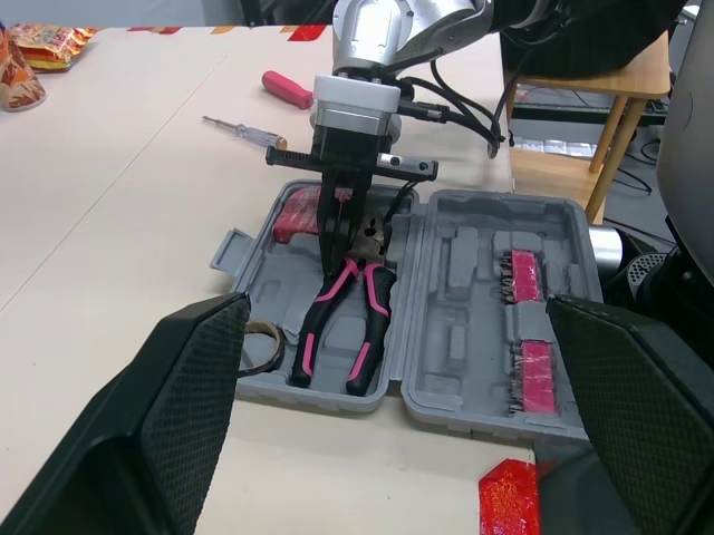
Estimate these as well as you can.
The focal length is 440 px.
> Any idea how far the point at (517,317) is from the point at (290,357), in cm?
The distance separating the point at (517,317) and the point at (290,357) is roughly 14.5 cm.
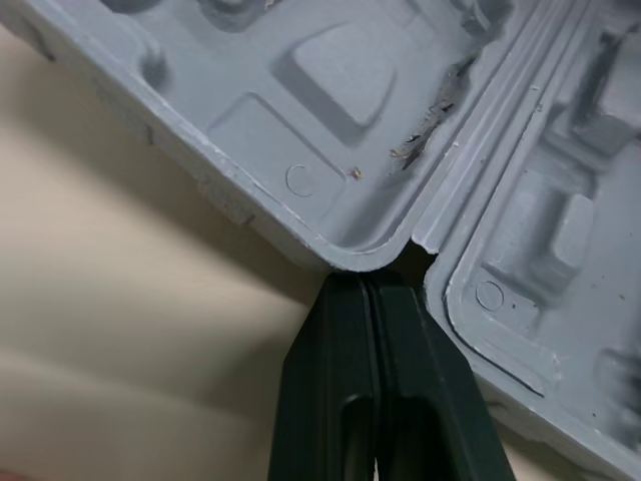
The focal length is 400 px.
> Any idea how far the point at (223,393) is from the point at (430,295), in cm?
The distance separating the point at (223,393) and the point at (430,295) is roughly 4.8 cm.
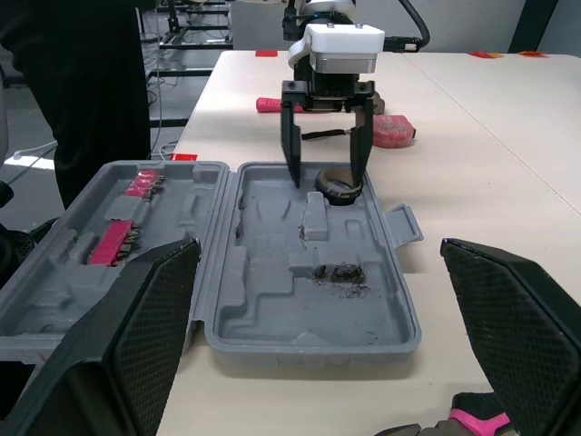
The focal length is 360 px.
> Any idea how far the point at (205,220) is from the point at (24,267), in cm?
The distance separating the point at (205,220) and the point at (24,267) is roughly 12.4 cm.
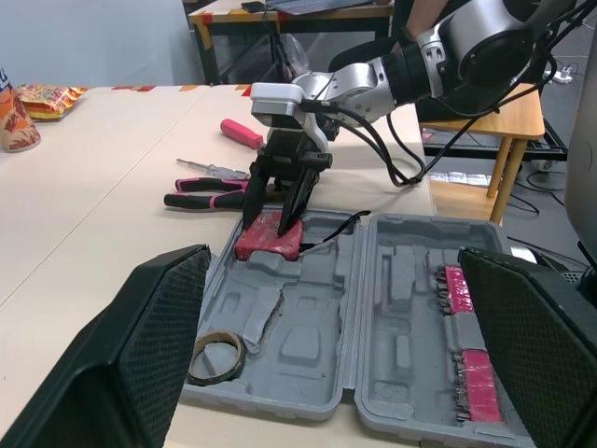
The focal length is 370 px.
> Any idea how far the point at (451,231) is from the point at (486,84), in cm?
The distance separating the point at (451,231) and the point at (486,84) is roughly 13.7 cm.
